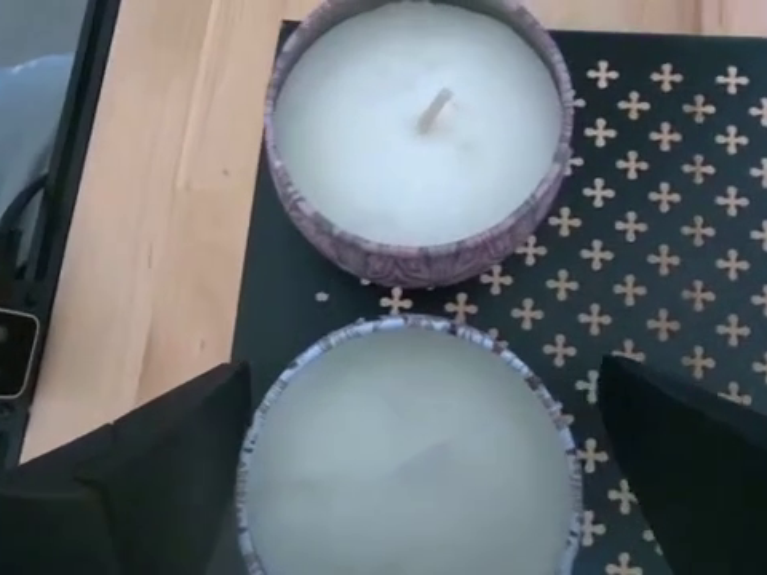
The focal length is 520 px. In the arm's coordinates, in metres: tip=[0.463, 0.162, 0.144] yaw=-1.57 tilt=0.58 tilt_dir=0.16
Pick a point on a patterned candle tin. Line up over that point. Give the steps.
Patterned candle tin: at (422, 265)
Spot straight below the gripper: (436, 391)
Offset right in the picture ≈ -0.002 m
Offset up in the picture ≈ 0.021 m
Picture right, in the arm's axes = (cos(yaw), sin(yaw)) = (cos(-1.57), sin(-1.57)) = (0.001, -1.000)
Picture up, in the arm's axes = (-sin(yaw), cos(yaw)) = (1.000, 0.001)
Move = offset right * picture right + offset up * picture up = -0.002 * (0.001, -1.000) + 0.021 * (1.000, 0.001) = (0.021, 0.002) m
Target = tip + move = (0.463, 0.162) + (0.021, 0.002) = (0.484, 0.164) m
Distance to move = sqrt(0.021^2 + 0.002^2) = 0.021 m
Lined up before moving (within 0.02 m)? 0.021 >= 0.02, so no
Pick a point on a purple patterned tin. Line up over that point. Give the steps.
Purple patterned tin: at (419, 104)
Spot straight below the gripper: (436, 391)
Offset right in the picture ≈ -0.002 m
Offset up in the picture ≈ 0.053 m
Picture right, in the arm's axes = (cos(yaw), sin(yaw)) = (cos(-1.57), sin(-1.57)) = (0.001, -1.000)
Picture up, in the arm's axes = (-sin(yaw), cos(yaw)) = (1.000, 0.001)
Move = offset right * picture right + offset up * picture up = -0.002 * (0.001, -1.000) + 0.053 * (1.000, 0.001) = (0.053, 0.002) m
Target = tip + move = (0.463, 0.162) + (0.053, 0.002) = (0.516, 0.164) m
Distance to move = sqrt(0.053^2 + 0.002^2) = 0.053 m
Lined up before moving (within 0.02 m)? 0.053 >= 0.02, so no
